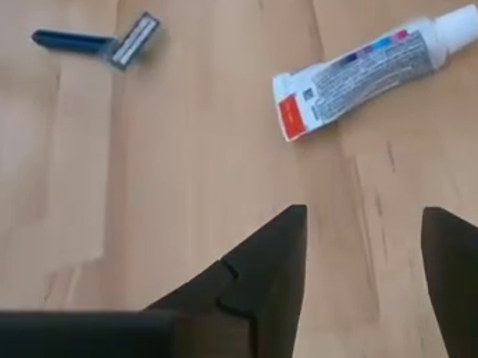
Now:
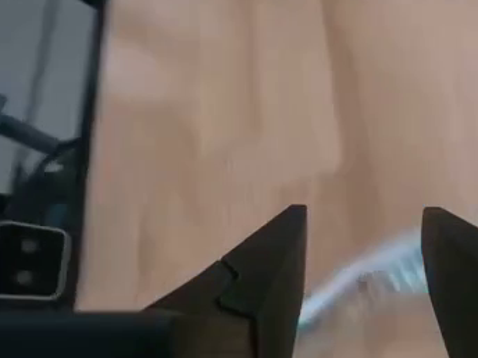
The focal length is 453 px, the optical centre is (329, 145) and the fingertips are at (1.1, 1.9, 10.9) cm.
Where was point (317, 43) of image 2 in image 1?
[101, 136]
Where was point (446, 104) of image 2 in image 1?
[187, 204]
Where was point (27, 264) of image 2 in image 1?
out of view
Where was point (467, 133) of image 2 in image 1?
[197, 231]
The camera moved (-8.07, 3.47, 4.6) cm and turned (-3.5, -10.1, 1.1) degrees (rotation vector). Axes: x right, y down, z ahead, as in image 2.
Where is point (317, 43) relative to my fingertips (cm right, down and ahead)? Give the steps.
Same point in image 1: (101, 136)
Lens distortion: small
Corrected for the turn = (101, 136) rotated by (3.5, 10.1, -1.1) degrees = (193, 113)
Shift in x = 193 - 317 = -124 px
Pixels from centre = 193 - 329 = -136 px
Depth = (focal length * move right - pixels from centre * move ahead) / shift = (453 * (-8.07) - (-136) * 4.6) / (-124) = (-3655.71 - (-625.6)) / (-124) = -3030.11 / (-124) = 24.4 cm
Right of the camera = (x - centre x) * depth / focal length = (317 - 329) * 24.4 / 453 = -0.6 cm
Down from the camera = (y - centre y) * depth / focal length = (43 - 145) * 24.4 / 453 = -5.5 cm
Offset = (right, down, depth) - fingertips = (-0.6, -5.5, 24.4) - (1.1, 1.9, 10.9) = (-1.7, -7.4, 13.5) cm
Between the fingers? no
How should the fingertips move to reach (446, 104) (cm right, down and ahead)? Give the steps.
Same point in image 1: (187, 204)
Lens distortion: small
Corrected for the turn = (187, 204) rotated by (3.5, 10.1, -1.1) degrees = (272, 176)
Shift in x = 272 - 446 = -174 px
Pixels from centre = 272 - 329 = -57 px
Depth = (focal length * move right - pixels from centre * move ahead) / shift = (453 * (-8.07) - (-57) * 4.6) / (-174) = (-3655.71 - (-262.2)) / (-174) = -3393.51 / (-174) = 19.5 cm
Right of the camera = (x - centre x) * depth / focal length = (446 - 329) * 19.5 / 453 = 5.0 cm
Down from the camera = (y - centre y) * depth / focal length = (104 - 145) * 19.5 / 453 = -1.8 cm
Offset = (right, down, depth) - fingertips = (5.0, -1.8, 19.5) - (1.1, 1.9, 10.9) = (3.9, -3.7, 8.6) cm
Between the fingers? no
